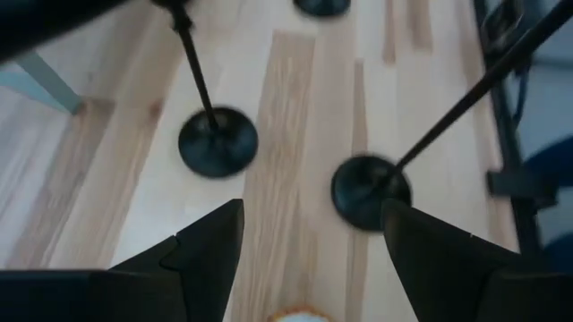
depth reading for the point at (354, 144) ... 31 cm
the point at (375, 57) minus the point at (235, 191) depth ... 11 cm
the point at (263, 148) → the point at (235, 191) length ... 5 cm
farther of the point at (141, 136) and the point at (534, 275) ... the point at (141, 136)
